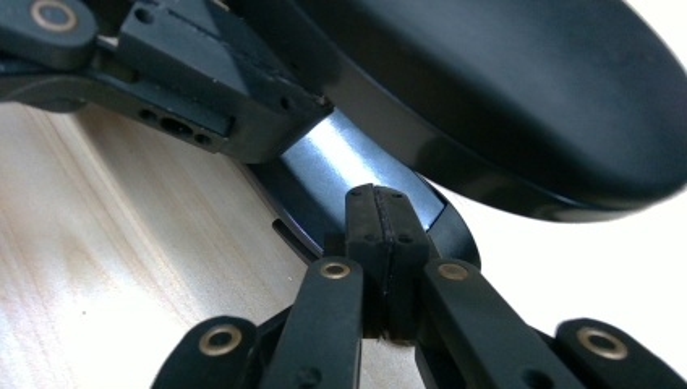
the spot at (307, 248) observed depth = 4.7 inches
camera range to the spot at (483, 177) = 1.8 inches
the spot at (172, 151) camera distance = 5.2 inches
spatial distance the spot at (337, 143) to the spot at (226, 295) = 2.5 inches
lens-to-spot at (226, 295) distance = 4.5 inches
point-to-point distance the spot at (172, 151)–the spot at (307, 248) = 2.5 inches
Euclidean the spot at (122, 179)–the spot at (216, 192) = 1.3 inches
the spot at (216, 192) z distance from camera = 5.0 inches
